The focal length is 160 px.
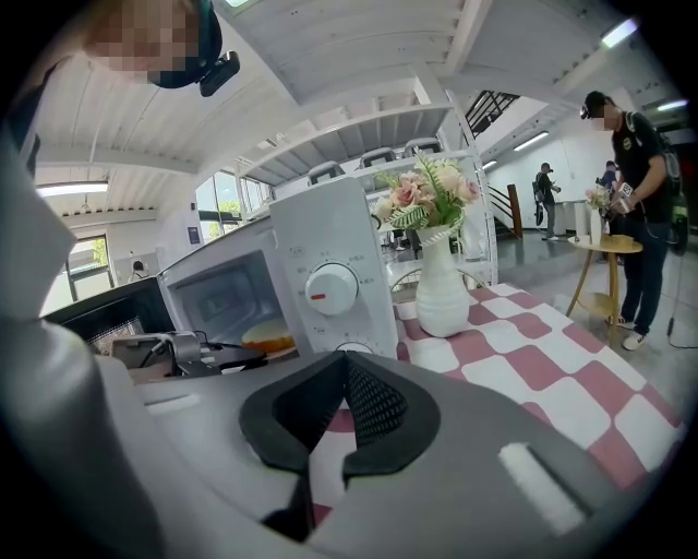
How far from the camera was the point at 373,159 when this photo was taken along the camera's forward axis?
3.882 ft

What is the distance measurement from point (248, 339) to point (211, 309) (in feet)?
0.654

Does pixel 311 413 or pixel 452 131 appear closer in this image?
pixel 311 413

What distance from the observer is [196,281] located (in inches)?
11.76

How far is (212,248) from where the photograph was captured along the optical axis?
17.9 cm

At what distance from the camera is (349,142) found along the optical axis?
1245 mm

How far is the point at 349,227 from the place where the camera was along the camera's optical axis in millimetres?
117

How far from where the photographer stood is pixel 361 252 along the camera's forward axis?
0.395ft

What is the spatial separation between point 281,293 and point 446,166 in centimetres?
26.6

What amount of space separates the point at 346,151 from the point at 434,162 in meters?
1.559

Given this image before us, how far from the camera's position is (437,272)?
252mm

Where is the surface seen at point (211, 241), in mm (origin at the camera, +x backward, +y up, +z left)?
(-175, 37, 177)

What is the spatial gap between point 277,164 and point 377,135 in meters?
0.942

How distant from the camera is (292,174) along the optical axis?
1594 millimetres

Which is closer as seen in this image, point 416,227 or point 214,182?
point 416,227

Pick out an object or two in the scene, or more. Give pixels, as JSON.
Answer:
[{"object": "small round table", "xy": [604, 246]}, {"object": "person", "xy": [638, 186]}, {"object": "red-and-white checked cloth", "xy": [567, 360]}, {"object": "food", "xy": [267, 335]}]

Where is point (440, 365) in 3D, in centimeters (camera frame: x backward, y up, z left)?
(-21.1, -14.4, -13.9)
